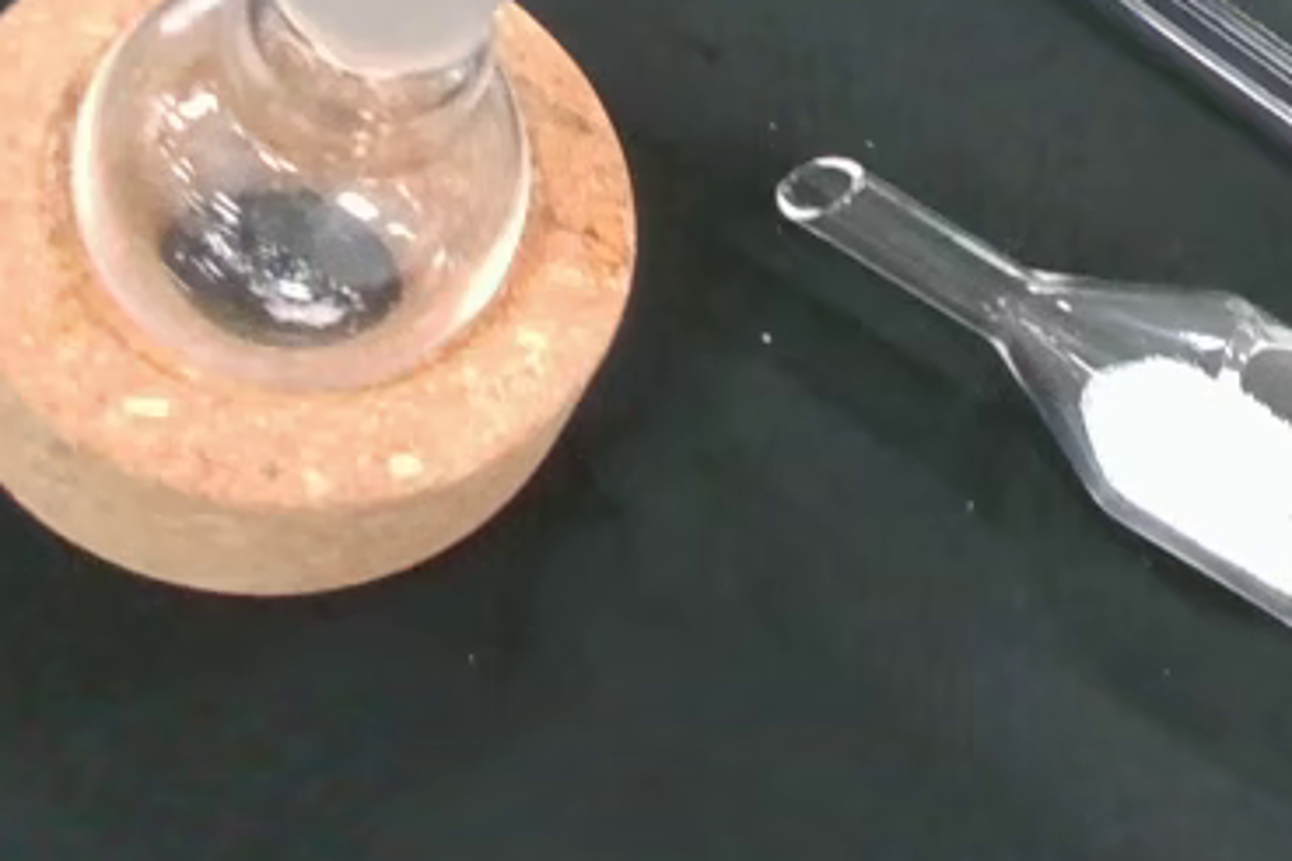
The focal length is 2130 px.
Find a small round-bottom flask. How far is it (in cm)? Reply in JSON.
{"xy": [295, 141], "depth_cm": 22.8}
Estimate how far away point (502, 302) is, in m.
0.250
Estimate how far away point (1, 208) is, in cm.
23.6
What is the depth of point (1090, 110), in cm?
33.9
